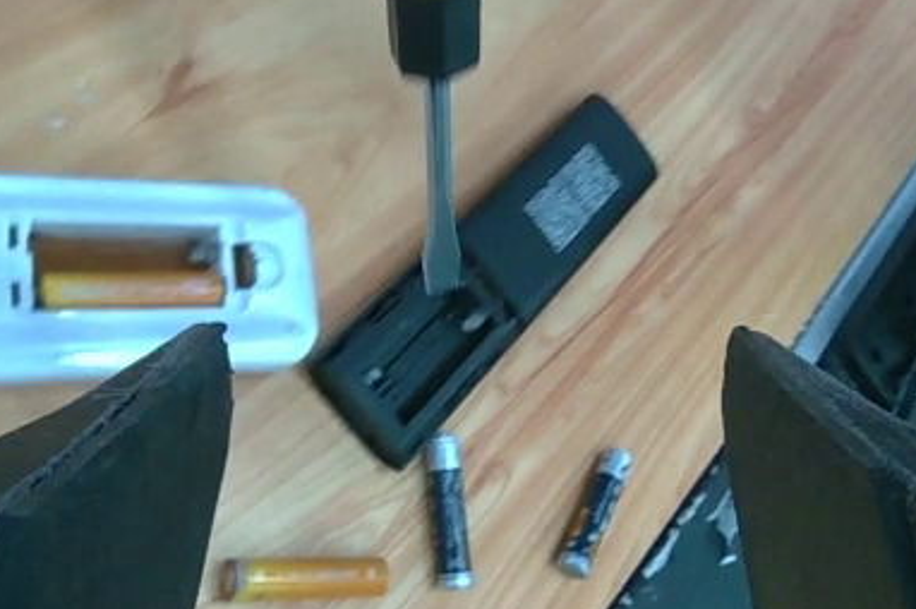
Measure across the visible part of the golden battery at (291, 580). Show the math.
Actual size: about 4.3 cm
Edge pixels: (221, 580), (387, 580)
Apparent size = 387 - 221 = 166 px
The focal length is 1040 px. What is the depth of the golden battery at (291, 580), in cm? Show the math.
Depth = focal length * actual size / apparent size = 1040 * 4.3 / 166 = 26.9 cm
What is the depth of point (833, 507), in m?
0.103
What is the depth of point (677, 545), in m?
0.340
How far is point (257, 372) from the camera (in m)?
0.277
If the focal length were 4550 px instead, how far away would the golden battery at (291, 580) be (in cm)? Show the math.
Depth = focal length * actual size / apparent size = 4550 * 4.3 / 166 = 117.9 cm
